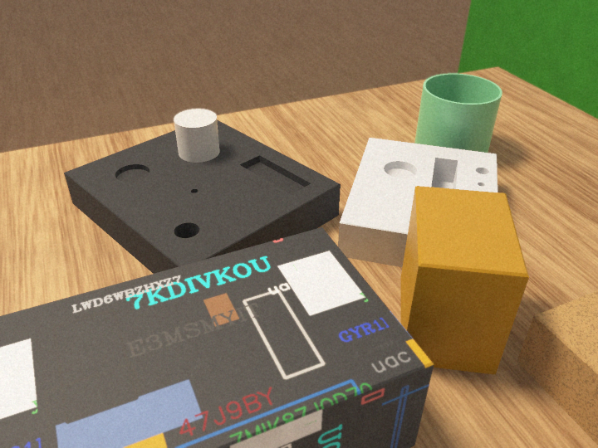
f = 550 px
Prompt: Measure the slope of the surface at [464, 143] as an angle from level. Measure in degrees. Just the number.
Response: 90

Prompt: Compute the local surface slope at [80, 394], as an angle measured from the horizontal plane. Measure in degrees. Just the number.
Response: 0

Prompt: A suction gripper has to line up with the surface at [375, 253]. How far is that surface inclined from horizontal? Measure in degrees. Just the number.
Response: 90

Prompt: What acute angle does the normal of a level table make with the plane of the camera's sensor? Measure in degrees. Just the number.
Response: 37

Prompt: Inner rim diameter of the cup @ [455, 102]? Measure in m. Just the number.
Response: 0.055

